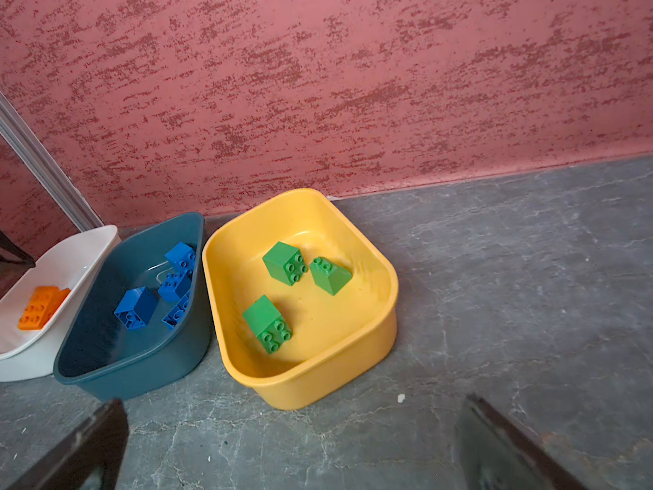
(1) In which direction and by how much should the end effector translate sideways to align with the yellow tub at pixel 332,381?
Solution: Probably 4.0 cm to the right.
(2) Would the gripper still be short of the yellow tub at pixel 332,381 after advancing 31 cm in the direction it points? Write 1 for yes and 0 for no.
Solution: 0
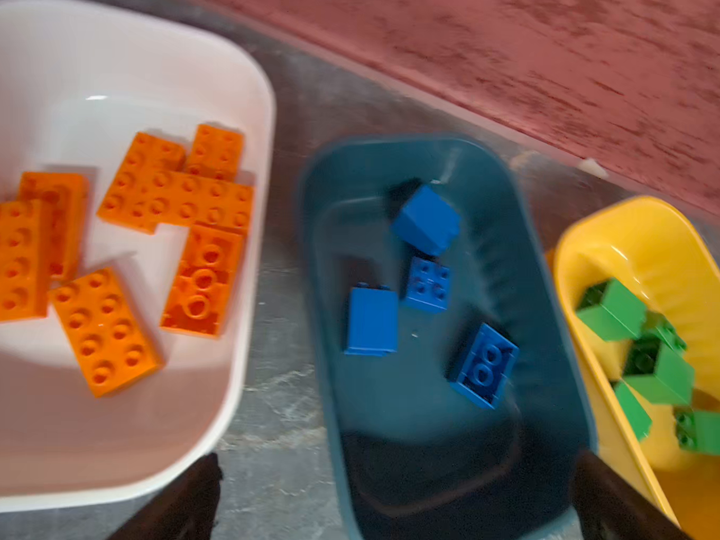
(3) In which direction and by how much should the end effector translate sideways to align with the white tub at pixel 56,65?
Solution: Probably 21.3 cm to the left.
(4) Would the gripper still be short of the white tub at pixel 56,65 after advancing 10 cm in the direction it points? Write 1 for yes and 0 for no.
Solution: 1
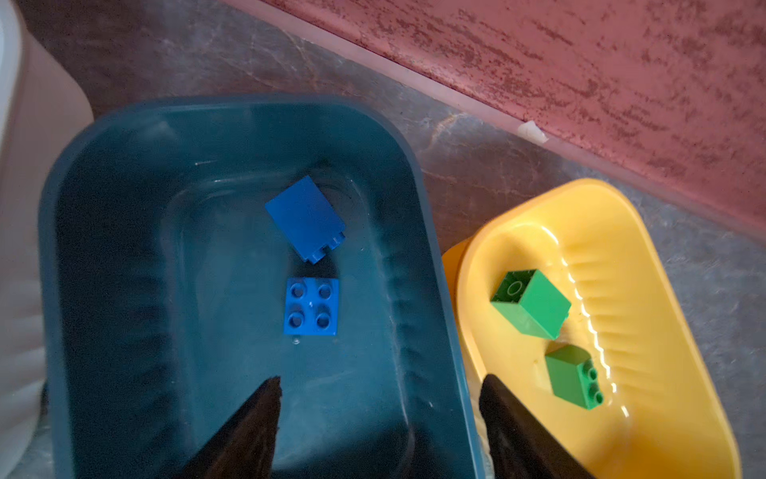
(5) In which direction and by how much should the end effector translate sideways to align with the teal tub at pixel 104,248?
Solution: Probably 12.6 cm to the left.
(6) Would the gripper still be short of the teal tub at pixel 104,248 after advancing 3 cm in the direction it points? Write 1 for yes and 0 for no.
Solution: 1
